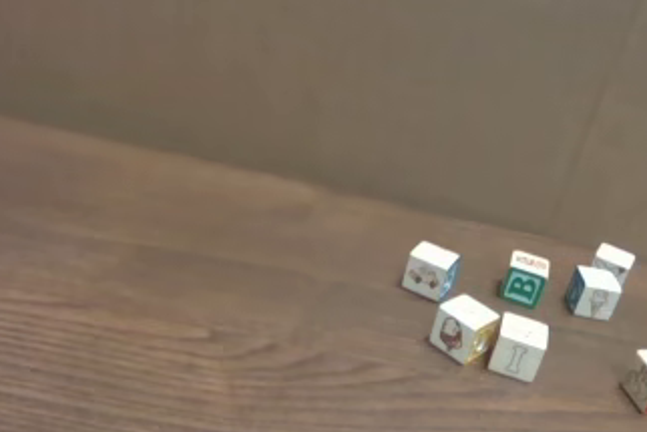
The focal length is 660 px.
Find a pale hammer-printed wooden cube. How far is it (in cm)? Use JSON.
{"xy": [525, 334], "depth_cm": 41.2}
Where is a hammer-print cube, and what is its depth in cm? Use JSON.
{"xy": [430, 272], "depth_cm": 46.6}
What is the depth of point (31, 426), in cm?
29.8
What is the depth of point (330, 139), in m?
0.600
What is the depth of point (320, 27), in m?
0.550
